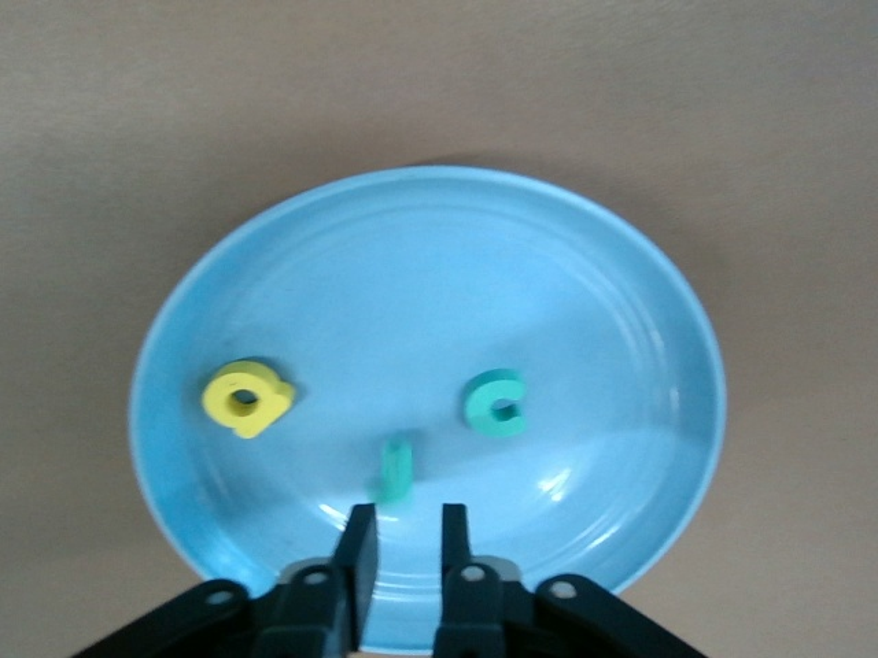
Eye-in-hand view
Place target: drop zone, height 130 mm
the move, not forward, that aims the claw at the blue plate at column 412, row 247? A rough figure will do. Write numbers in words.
Right by zero centimetres, up by nine centimetres.

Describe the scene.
A round plate sits on a plain beige-brown surface with three small letter-like pieces on it. Two black gripper fingers reach in from the bottom edge of the picture.

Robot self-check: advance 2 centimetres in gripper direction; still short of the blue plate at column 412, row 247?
No.

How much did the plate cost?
Can't tell from the photo.

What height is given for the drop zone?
130 mm

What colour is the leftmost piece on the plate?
The leftmost piece is yellow.

